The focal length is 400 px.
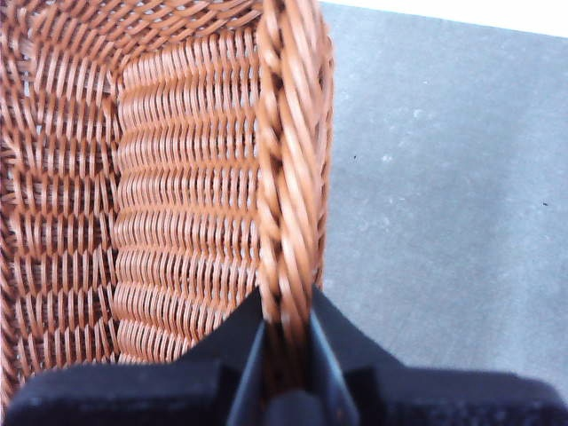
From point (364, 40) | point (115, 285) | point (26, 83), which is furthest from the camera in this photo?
point (364, 40)

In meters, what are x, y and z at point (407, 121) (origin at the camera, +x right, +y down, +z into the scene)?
(0.157, -0.122, 0.539)

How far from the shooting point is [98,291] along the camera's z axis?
0.759 ft

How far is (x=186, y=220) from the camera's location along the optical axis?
0.659 feet

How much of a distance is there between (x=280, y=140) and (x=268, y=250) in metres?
0.03

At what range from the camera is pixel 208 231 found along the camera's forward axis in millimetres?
193

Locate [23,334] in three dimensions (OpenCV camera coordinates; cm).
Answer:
(-14.1, 6.5, 21.1)

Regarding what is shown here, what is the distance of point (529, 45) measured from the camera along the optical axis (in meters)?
0.57

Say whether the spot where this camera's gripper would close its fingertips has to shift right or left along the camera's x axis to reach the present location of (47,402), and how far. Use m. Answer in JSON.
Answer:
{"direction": "left", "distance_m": 0.032}

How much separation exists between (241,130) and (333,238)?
30.4cm

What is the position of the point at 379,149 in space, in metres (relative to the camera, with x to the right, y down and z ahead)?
(0.116, -0.082, 0.525)

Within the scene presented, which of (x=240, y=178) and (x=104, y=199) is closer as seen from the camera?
(x=240, y=178)

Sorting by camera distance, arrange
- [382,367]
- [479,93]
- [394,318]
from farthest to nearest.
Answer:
[479,93]
[394,318]
[382,367]

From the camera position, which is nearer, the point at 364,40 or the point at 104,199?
the point at 104,199

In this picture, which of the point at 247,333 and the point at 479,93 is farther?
the point at 479,93

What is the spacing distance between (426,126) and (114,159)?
16.29 inches

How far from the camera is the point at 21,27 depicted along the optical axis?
0.19 meters

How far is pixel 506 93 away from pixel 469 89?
0.05 metres

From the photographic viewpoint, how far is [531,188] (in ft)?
1.54

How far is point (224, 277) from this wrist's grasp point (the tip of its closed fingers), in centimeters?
5.9

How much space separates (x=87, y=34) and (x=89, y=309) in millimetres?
149

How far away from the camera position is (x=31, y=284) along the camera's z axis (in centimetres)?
21.1

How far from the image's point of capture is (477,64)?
1.865 feet

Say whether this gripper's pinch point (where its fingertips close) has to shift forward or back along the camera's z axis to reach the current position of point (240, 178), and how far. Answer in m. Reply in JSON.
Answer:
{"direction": "forward", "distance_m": 0.054}

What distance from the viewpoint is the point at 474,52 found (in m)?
0.58

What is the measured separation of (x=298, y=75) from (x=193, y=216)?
11.6 centimetres

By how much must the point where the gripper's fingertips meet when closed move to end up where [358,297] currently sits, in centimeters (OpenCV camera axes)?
(7.3, 6.8, 30.1)
